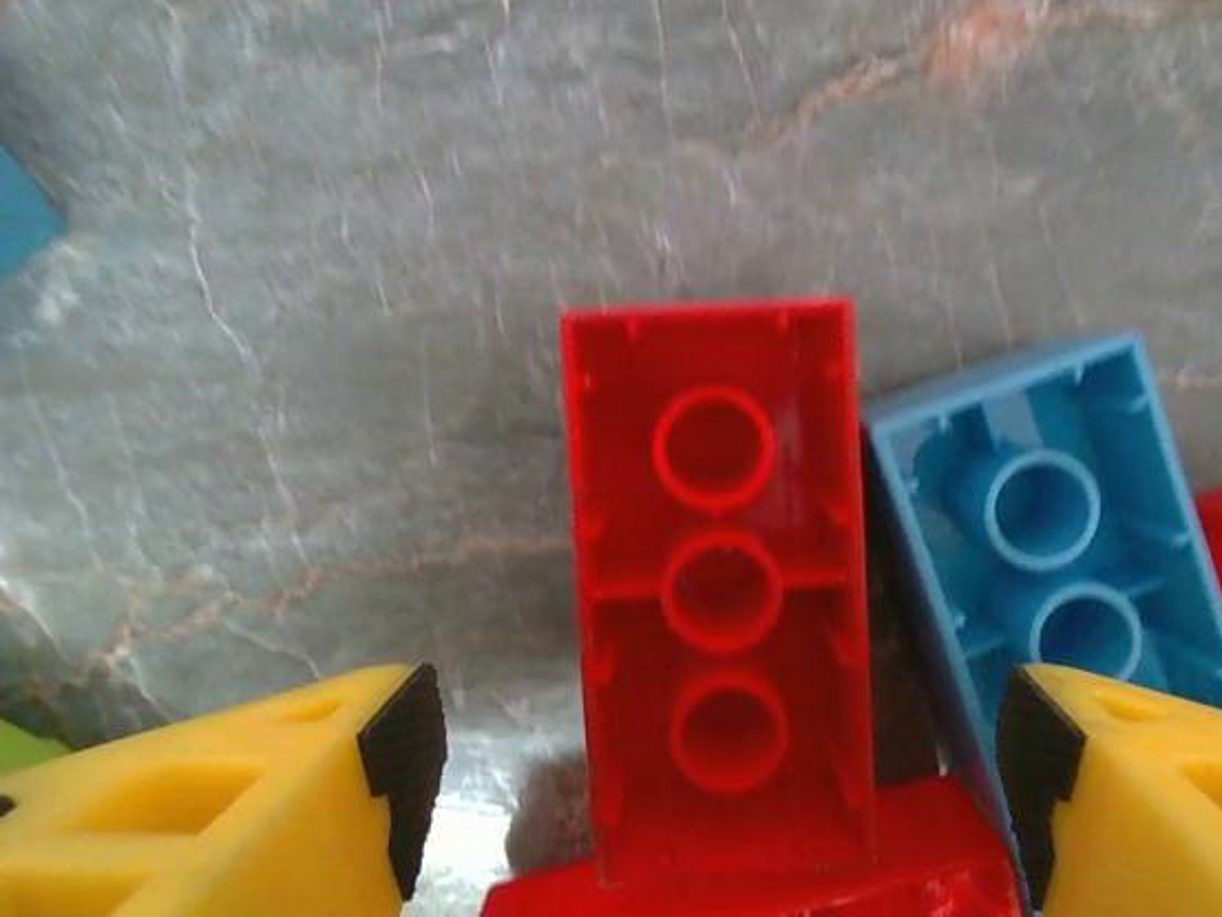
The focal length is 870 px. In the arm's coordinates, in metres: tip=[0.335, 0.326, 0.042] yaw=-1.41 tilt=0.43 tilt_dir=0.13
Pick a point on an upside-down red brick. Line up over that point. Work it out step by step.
Upside-down red brick: at (719, 608)
Spot straight below the gripper: (719, 696)
Gap right in the image ≈ 0.000 m
Gap up in the image ≈ 0.009 m
Image right, in the arm's axes = (cos(yaw), sin(yaw)) = (cos(-1.41), sin(-1.41)) = (0.160, -0.987)
Image up, in the arm's axes = (-sin(yaw), cos(yaw)) = (0.987, 0.160)
Move = gap right × image right + gap up × image up = 0.000 × (0.160, -0.987) + 0.009 × (0.987, 0.160) = (0.009, 0.001) m
New position = tip + move = (0.335, 0.326) + (0.009, 0.001) = (0.344, 0.327) m
Length of the move = √(0.009² + 0.001²) = 0.009 m
Already lined up (within 0.02 m)? 0.009 < 0.02, so yes
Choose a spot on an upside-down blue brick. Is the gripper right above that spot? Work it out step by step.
Upside-down blue brick: at (1050, 542)
Spot straight below the gripper: (719, 696)
Gap right in the image ≈ 0.038 m
Gap up in the image ≈ 0.017 m
Image right, in the arm's axes = (cos(yaw), sin(yaw)) = (cos(-1.41), sin(-1.41)) = (0.160, -0.987)
Image up, in the arm's axes = (-sin(yaw), cos(yaw)) = (0.987, 0.160)
Move = gap right × image right + gap up × image up = 0.038 × (0.160, -0.987) + 0.017 × (0.987, 0.160) = (0.023, -0.035) m
New position = tip + move = (0.335, 0.326) + (0.023, -0.035) = (0.358, 0.291) m
Length of the move = √(0.023² + (-0.035)²) = 0.042 m
Lined up (within 0.02 m)? 0.042 ≥ 0.02, so no
